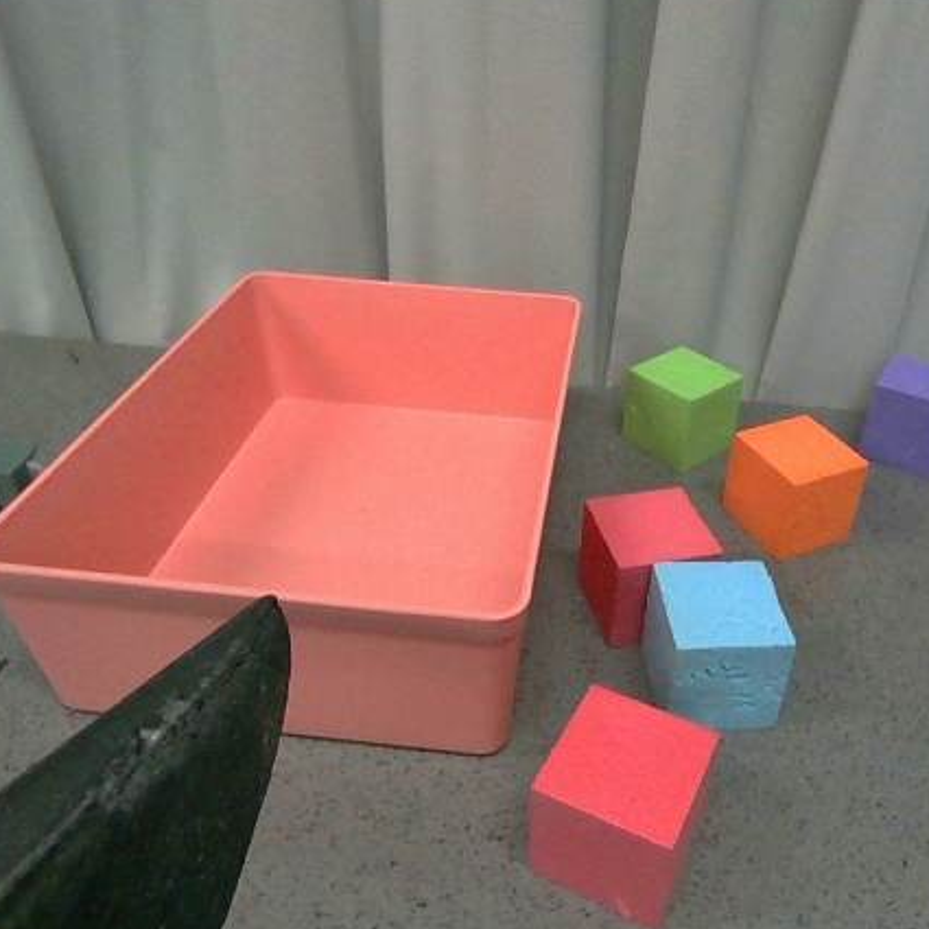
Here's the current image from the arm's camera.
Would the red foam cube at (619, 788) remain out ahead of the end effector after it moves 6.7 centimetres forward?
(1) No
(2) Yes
2
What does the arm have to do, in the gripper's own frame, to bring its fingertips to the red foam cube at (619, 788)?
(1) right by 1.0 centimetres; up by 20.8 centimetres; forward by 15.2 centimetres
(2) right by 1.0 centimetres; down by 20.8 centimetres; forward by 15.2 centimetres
2
